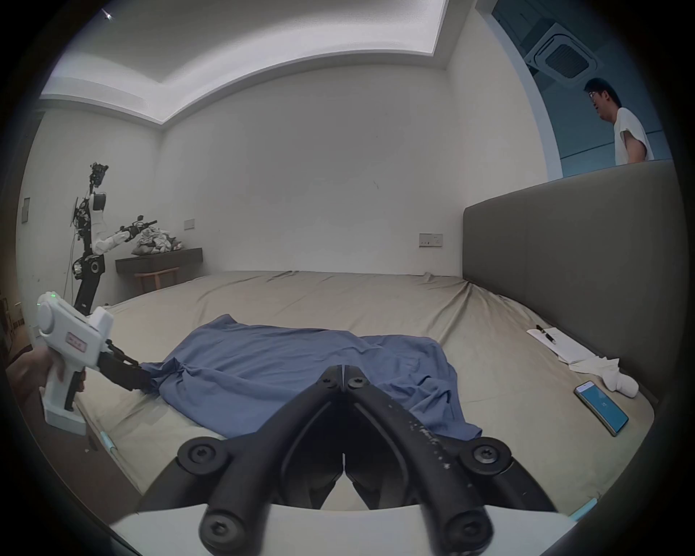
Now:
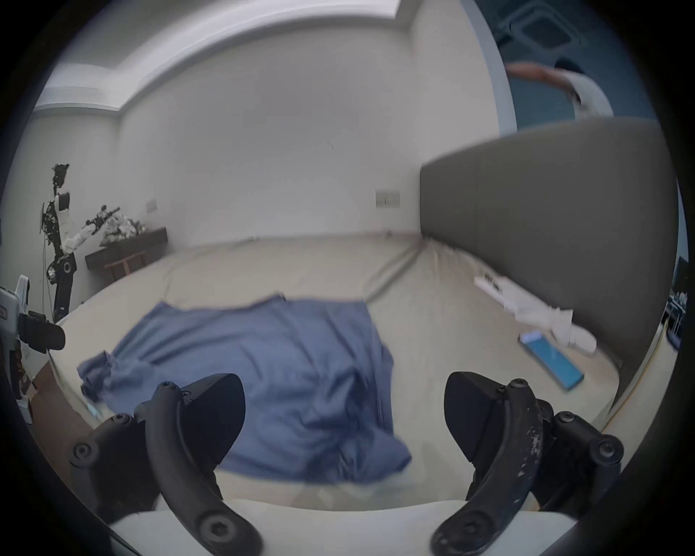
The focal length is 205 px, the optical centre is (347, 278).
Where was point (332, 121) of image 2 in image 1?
[378, 159]
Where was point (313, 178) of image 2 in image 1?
[358, 216]
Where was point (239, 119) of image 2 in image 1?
[286, 149]
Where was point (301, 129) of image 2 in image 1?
[348, 165]
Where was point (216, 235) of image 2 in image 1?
[254, 263]
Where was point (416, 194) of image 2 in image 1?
[459, 236]
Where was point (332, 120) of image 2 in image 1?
[378, 158]
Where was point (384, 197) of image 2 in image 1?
[427, 239]
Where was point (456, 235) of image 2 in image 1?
[503, 281]
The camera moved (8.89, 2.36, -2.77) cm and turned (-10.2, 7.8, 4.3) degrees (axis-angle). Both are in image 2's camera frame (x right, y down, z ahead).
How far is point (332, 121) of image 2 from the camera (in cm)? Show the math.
Match in image 1: (378, 159)
Lens distortion: too large to triangulate
Estimated depth ≈ 117.7 cm
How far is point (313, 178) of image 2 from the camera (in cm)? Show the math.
Match in image 1: (358, 216)
Lens distortion: too large to triangulate
Estimated depth ≈ 133.3 cm
